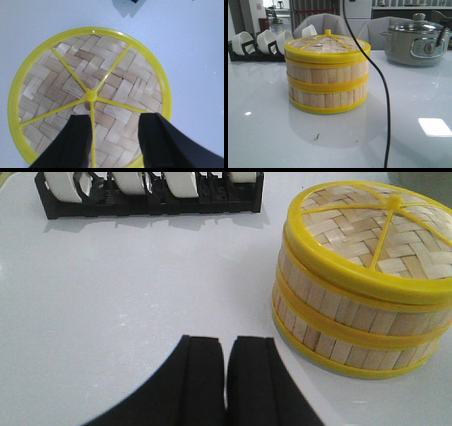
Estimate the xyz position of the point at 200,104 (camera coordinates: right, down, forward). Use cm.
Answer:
(19.8, 5.5, 38.4)

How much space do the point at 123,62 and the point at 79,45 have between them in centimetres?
6.5

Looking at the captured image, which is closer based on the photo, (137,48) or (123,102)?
(123,102)

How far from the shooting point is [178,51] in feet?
1.353

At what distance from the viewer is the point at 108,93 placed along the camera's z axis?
0.217 meters

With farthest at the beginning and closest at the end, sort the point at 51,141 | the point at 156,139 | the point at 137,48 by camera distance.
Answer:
1. the point at 137,48
2. the point at 51,141
3. the point at 156,139

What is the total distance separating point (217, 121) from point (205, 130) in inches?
1.36

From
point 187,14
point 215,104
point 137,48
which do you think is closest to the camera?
point 137,48

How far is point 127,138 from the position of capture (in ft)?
0.681

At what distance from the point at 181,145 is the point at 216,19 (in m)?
0.470

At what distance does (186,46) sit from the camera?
0.417 meters

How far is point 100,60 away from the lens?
0.758 ft

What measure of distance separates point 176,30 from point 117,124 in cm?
31.7

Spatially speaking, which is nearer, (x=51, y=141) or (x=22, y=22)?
(x=51, y=141)

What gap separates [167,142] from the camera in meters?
0.083

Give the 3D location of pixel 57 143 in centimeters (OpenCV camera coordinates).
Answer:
(-2.6, 3.1, 8.4)

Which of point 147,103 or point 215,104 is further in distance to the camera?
point 215,104

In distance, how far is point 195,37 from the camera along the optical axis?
0.423 m

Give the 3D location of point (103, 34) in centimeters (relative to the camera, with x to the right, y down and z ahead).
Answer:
(-1.1, -6.5, 24.6)

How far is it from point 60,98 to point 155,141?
154 millimetres

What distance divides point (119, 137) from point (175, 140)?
0.136 m

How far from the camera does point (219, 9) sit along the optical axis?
17.53 inches

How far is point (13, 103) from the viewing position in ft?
0.711
